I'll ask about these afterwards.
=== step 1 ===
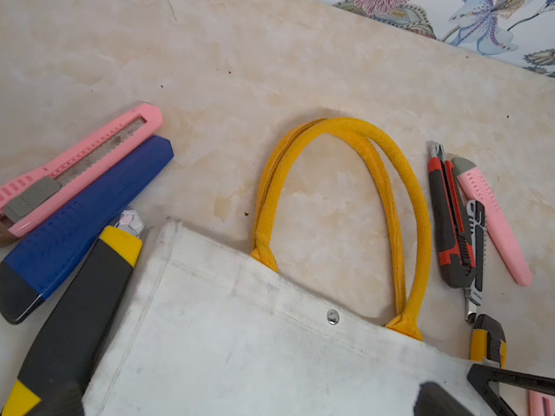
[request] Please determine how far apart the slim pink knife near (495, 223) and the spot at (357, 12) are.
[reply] 31.2 cm
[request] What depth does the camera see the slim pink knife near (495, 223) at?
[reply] 42.4 cm
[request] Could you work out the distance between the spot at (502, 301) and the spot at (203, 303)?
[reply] 34.9 cm
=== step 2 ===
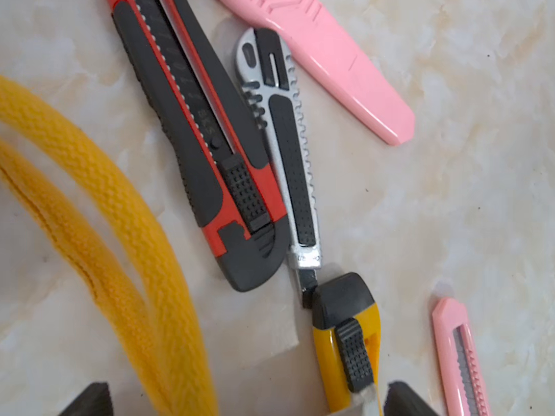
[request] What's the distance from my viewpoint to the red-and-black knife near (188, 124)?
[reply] 14.1 cm
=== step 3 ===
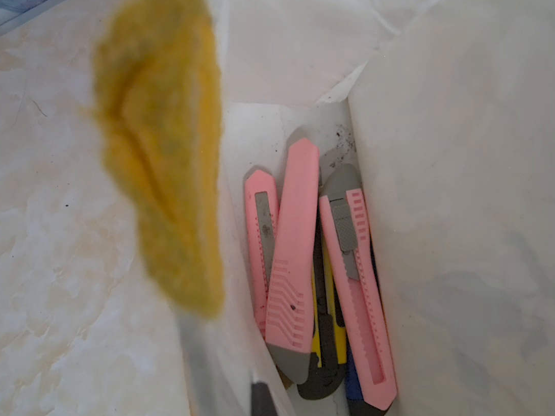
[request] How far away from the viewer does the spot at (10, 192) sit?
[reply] 27.0 cm
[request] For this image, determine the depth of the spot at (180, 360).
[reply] 26.4 cm
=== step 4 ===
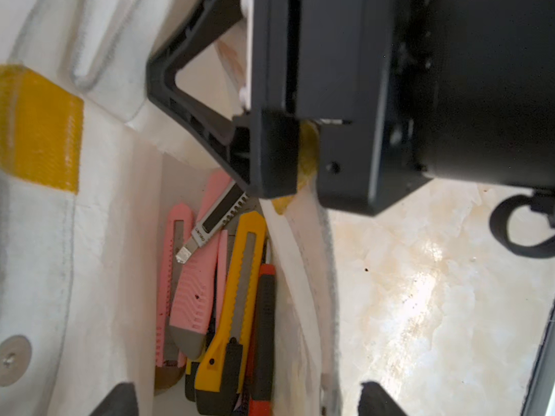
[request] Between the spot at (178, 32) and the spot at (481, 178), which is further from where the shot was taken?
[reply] The spot at (178, 32)
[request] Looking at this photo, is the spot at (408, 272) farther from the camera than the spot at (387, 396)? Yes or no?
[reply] Yes
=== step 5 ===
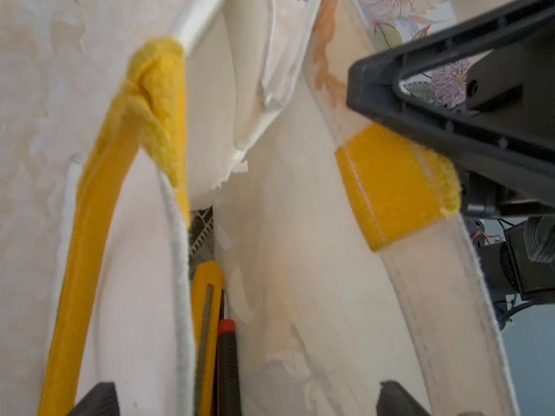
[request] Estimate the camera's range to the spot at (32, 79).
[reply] 27.3 cm
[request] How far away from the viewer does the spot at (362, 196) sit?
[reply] 13.9 cm
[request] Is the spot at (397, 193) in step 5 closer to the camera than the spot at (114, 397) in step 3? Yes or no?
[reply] Yes
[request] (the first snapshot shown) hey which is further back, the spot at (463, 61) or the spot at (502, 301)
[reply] The spot at (463, 61)
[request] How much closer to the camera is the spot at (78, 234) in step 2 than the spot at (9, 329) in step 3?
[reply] 13.2 cm
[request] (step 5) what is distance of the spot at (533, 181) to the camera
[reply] 11.1 cm
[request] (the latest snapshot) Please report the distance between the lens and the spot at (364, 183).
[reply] 13.8 cm
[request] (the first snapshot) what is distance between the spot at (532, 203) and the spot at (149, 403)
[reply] 52.3 cm
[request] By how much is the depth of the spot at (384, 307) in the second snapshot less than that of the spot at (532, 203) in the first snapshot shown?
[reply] 28.5 cm
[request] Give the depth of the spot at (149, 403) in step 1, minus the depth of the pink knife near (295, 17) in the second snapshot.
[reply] 4.4 cm
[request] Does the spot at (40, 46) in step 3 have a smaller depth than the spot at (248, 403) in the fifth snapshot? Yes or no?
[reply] No
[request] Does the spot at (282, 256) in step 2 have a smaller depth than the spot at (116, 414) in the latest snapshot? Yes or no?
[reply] No
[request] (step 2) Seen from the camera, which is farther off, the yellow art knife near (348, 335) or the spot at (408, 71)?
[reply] The spot at (408, 71)
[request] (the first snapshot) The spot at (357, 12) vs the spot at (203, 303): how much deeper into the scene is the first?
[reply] 24.7 cm
